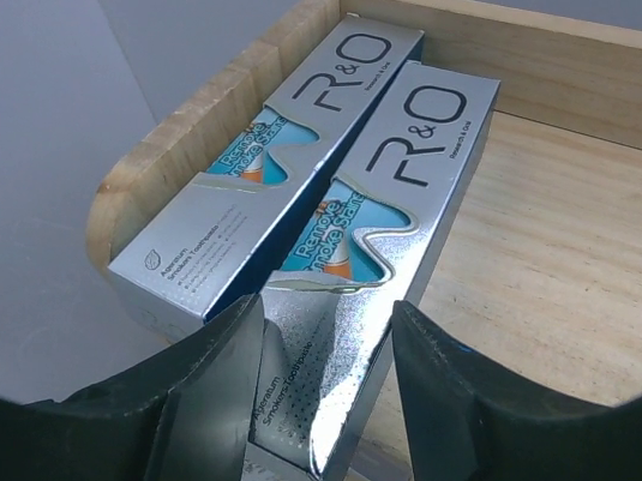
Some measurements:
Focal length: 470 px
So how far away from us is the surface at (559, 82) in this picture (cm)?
Looks like 22.8 centimetres.
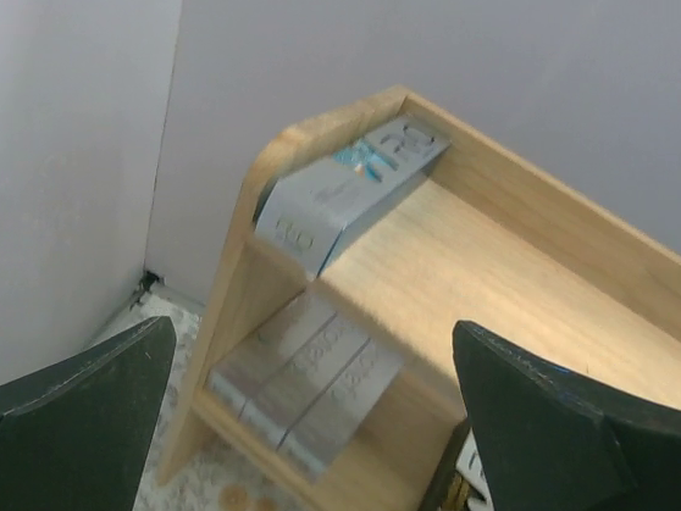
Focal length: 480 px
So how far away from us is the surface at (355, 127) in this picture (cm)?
Looks like 34.6 centimetres.
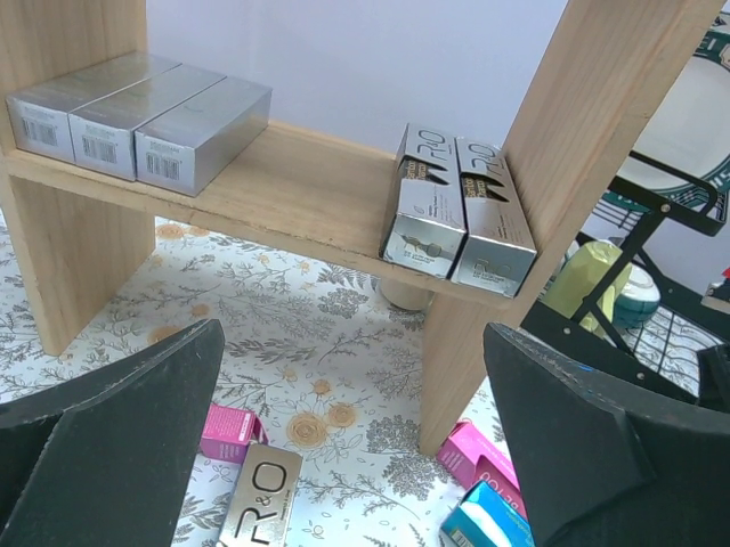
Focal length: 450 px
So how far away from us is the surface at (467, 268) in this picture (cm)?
Looks like 30.1 centimetres.
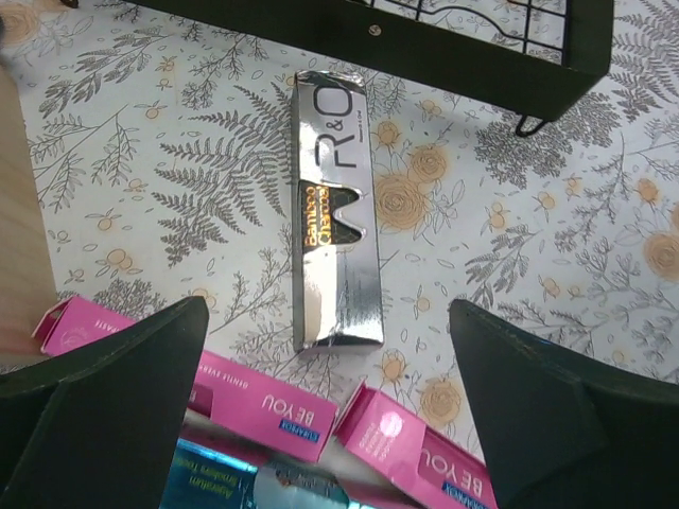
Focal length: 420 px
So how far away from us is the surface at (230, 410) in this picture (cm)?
Looks like 21.9 centimetres.
